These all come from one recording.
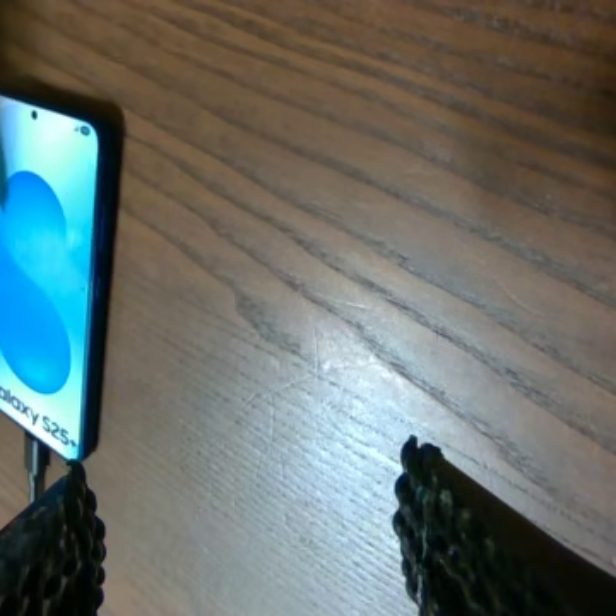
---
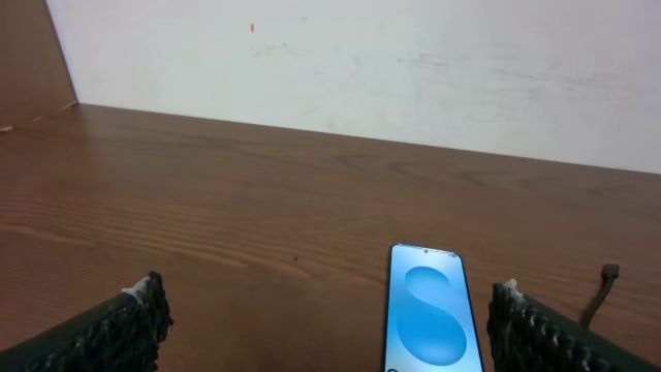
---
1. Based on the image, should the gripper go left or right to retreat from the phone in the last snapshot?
Left.
